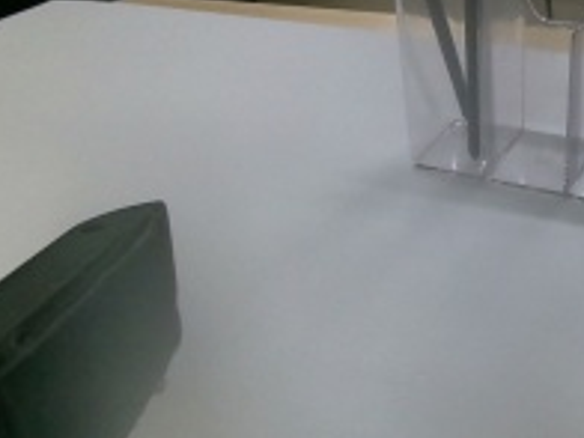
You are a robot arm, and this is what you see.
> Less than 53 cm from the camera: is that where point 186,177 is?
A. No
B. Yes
B.
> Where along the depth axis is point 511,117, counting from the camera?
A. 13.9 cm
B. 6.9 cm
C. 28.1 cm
C.
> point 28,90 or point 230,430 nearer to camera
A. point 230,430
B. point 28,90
A.
